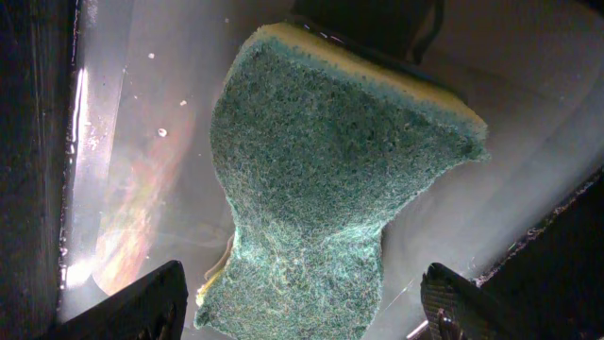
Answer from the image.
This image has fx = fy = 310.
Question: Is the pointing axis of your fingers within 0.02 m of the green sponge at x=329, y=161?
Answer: no

